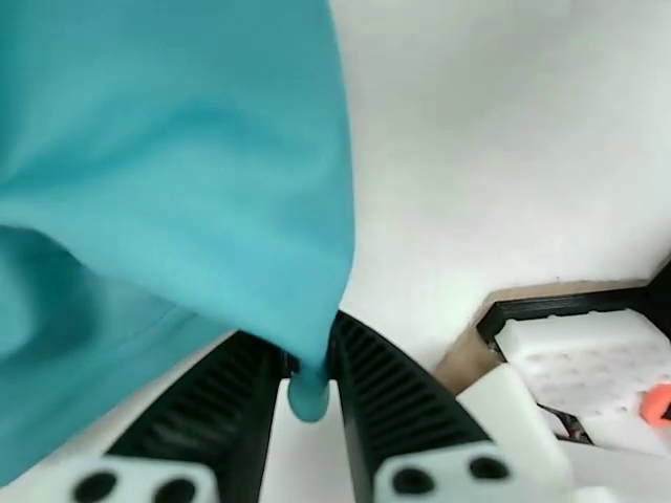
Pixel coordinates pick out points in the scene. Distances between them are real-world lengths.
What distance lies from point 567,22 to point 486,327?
0.11 m

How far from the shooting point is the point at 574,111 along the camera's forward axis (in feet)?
0.48

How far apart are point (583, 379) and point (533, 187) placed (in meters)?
0.08

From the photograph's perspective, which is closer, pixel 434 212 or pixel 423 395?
pixel 423 395

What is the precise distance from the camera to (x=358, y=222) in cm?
16.4

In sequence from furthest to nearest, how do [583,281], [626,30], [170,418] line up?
[583,281] > [626,30] > [170,418]

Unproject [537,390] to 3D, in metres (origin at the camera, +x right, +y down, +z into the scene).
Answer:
(0.077, 0.053, 0.182)

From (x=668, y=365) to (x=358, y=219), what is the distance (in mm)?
132

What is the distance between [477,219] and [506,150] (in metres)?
0.03

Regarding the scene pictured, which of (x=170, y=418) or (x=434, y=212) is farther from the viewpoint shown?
(x=434, y=212)

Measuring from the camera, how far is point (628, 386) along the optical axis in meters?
0.18

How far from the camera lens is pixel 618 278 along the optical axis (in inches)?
7.04

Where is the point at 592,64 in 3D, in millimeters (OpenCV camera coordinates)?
(77, -56, 141)

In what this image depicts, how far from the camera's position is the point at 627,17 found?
135mm

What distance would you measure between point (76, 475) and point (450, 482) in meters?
0.06

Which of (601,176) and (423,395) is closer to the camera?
(423,395)

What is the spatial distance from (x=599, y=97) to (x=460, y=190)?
0.05 meters

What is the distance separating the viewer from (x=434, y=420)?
0.293 feet

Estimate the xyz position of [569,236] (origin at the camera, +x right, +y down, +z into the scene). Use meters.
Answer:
(0.083, -0.005, 0.169)

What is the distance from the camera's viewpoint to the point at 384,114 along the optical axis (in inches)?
5.75

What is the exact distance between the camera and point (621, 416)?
0.621ft

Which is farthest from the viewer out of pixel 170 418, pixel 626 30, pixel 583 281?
pixel 583 281

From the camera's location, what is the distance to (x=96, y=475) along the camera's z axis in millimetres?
74
